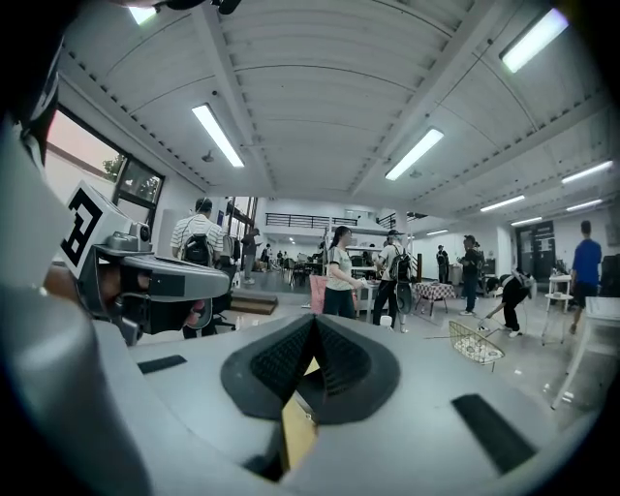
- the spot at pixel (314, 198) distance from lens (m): 3.69
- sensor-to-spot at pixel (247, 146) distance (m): 1.90
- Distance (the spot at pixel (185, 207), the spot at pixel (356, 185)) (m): 4.15
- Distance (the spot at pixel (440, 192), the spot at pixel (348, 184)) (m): 2.23
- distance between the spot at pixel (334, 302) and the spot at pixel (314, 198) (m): 2.83
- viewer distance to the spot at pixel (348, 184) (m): 3.34
